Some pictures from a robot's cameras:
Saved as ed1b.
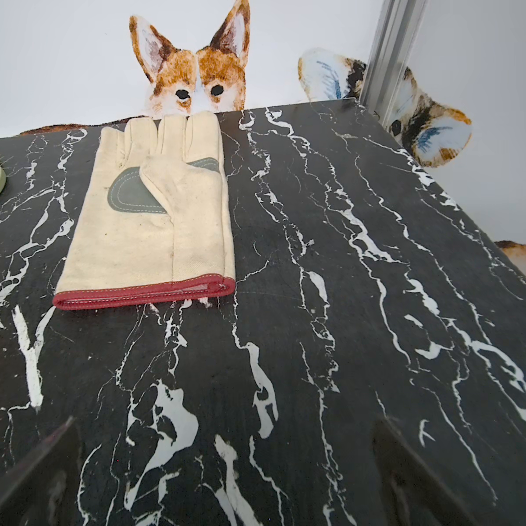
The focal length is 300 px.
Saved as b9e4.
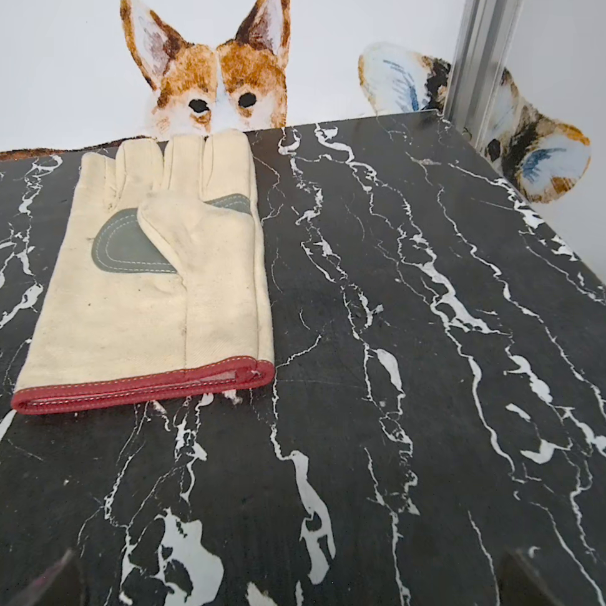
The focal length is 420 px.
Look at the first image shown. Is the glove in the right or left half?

left

